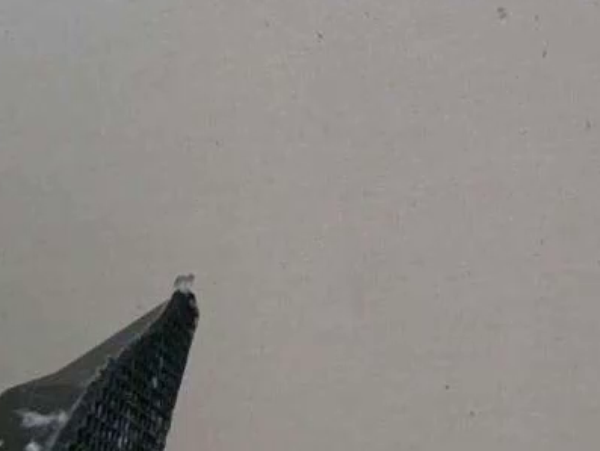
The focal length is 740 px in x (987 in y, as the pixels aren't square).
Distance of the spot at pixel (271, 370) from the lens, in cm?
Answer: Approx. 54.3 cm
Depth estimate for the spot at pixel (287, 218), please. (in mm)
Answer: Approx. 502 mm
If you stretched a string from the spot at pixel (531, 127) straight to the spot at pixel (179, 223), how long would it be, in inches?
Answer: Approx. 9.4 in
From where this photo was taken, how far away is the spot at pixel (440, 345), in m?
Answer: Approx. 0.512 m
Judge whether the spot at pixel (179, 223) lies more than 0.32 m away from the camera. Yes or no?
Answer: Yes
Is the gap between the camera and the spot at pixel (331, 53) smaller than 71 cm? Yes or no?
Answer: Yes
